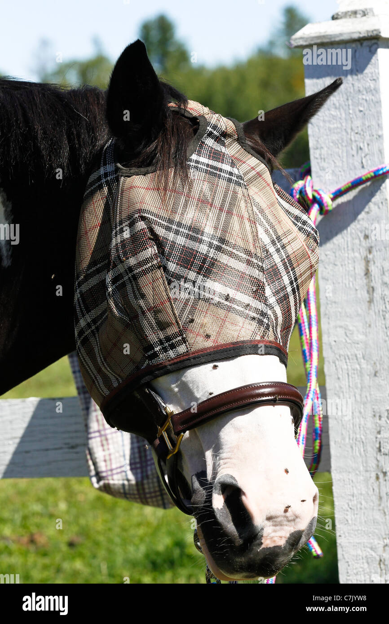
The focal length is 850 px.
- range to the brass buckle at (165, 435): 101.1cm
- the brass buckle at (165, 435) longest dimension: 6.0cm
